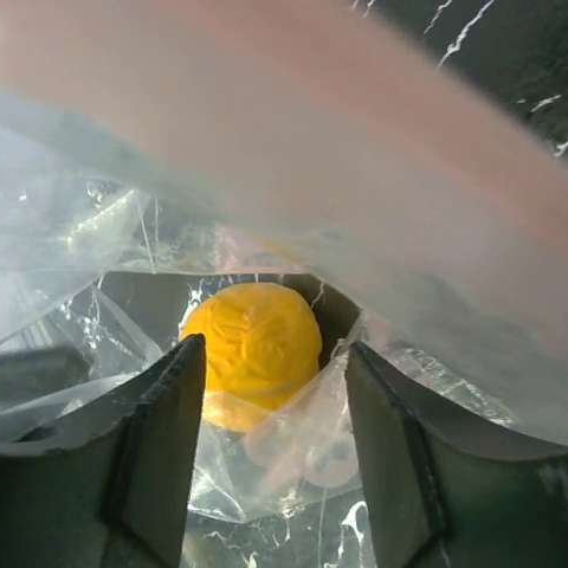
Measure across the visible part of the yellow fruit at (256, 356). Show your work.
Real size ≈ 5.2 cm
Edges: (235, 286), (272, 409)
Size in pixels = √((272 − 235)² + (409 − 286)²) = 128 px
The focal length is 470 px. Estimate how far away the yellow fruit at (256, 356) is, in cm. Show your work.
Depth = focal length × real size / size in pixels = 470 × 5.2 / 128 = 19.1 cm
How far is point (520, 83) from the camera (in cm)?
13.6
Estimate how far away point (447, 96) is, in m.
0.15
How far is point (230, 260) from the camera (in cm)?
24.4
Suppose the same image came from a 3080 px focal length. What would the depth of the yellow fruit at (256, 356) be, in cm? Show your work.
Depth = focal length × real size / size in pixels = 3080 × 5.2 / 128 = 125.1 cm
